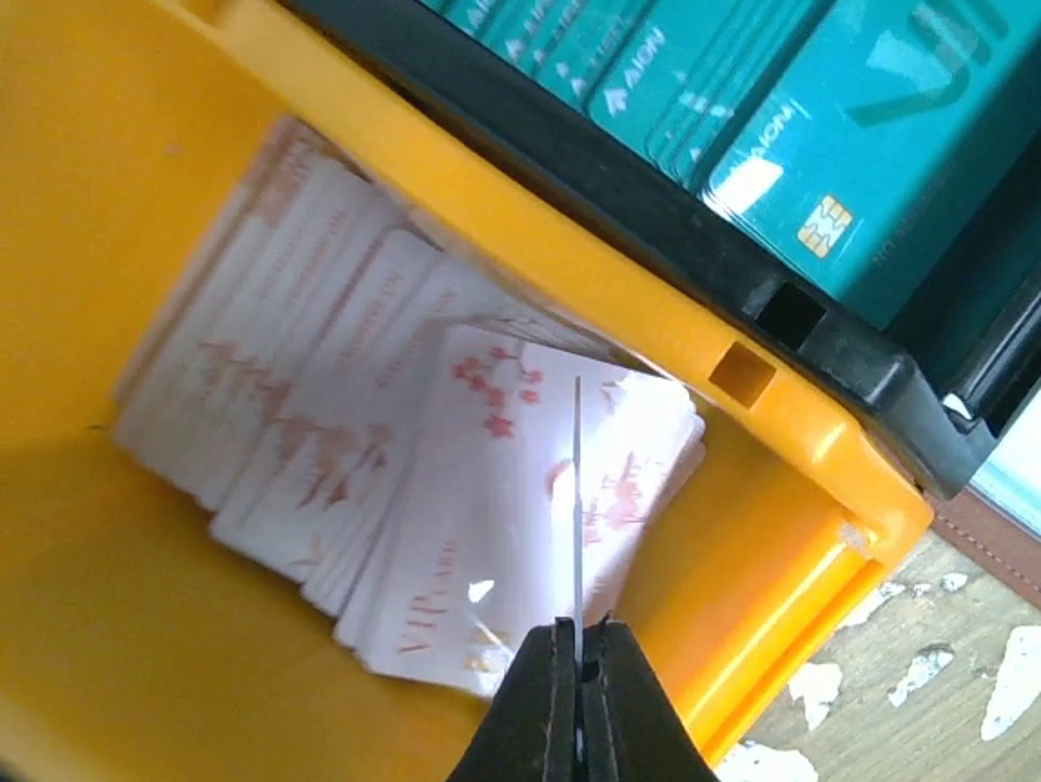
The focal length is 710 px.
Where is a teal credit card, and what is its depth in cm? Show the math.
Position in the image: (933, 71)
Endpoints: (820, 24), (1009, 168)
Size in pixels = √((1009 − 820)² + (168 − 24)²) = 238 px
Physical size ≈ 5.2 cm
Distance from the camera = focal length × physical size ÷ size in pixels = 710 × 5.2 ÷ 238 = 15.5 cm
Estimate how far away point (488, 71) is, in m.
0.093
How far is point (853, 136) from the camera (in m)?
0.149
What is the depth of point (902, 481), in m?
0.115
